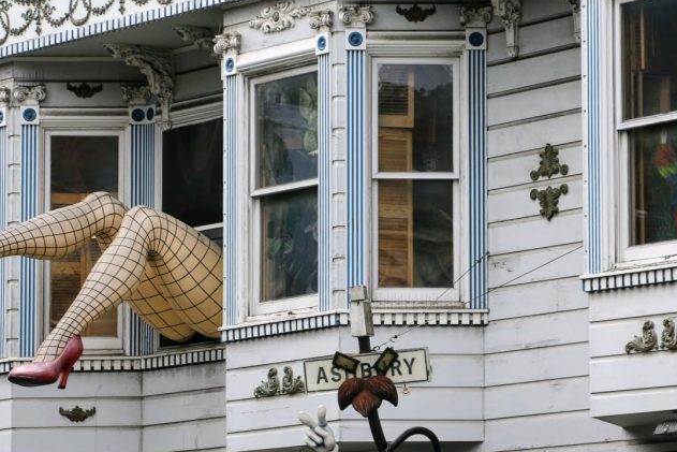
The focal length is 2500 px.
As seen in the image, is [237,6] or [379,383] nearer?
[379,383]

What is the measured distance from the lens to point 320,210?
1980 centimetres

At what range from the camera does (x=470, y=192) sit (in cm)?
1960

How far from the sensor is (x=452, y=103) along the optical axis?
1982 cm

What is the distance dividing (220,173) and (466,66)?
10.5 ft

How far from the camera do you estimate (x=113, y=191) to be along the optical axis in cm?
2281

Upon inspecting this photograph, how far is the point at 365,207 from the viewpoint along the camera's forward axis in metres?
19.5

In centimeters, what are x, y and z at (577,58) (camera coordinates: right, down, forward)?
(182, -127, 1902)

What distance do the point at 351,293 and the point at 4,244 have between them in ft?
14.7

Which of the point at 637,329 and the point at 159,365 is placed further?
the point at 159,365

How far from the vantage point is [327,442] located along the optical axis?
17.5m

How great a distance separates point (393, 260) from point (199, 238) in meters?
2.59

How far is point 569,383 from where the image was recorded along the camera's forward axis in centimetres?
1876

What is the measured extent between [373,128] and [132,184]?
3.73 metres

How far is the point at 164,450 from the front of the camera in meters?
22.2

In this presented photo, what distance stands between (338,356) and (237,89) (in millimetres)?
3550

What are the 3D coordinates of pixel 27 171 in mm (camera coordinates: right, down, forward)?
(-2805, -493, 22613)

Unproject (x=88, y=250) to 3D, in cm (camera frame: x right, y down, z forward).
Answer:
(-227, 22, 2275)

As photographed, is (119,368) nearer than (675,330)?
No

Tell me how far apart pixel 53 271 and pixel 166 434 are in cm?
184

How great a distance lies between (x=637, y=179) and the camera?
58.2 ft
